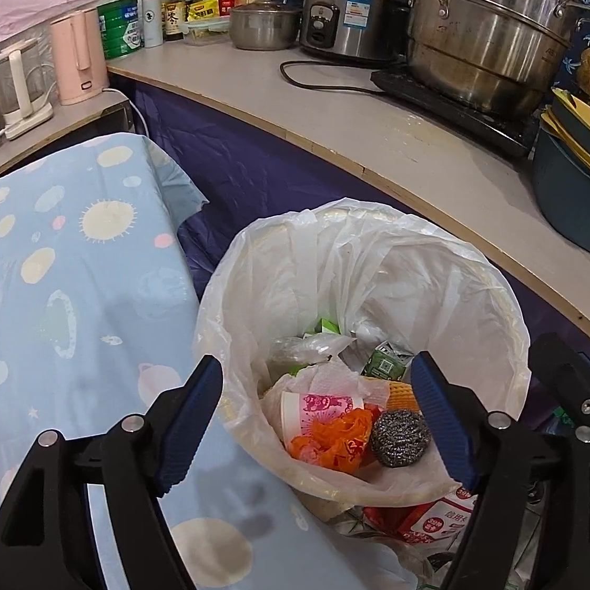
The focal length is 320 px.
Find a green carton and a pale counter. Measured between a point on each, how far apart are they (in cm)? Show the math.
Green carton: at (385, 360), depth ~ 34.8 cm
Pale counter: at (419, 161), depth ~ 35.5 cm
Offset in the image plane ~ 23.5 cm
Depth offset = 35.5 - 34.8 = 0.7 cm
Straight-line distance = sqrt(offset in the image plane**2 + depth offset**2) = sqrt(23.5**2 + 0.7**2) = 23.5 cm
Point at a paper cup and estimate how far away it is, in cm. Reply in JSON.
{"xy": [314, 410], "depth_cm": 29.5}
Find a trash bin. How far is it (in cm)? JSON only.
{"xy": [498, 287], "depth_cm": 25.0}
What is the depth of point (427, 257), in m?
0.298
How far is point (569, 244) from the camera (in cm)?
30.2
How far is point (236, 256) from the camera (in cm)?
22.6
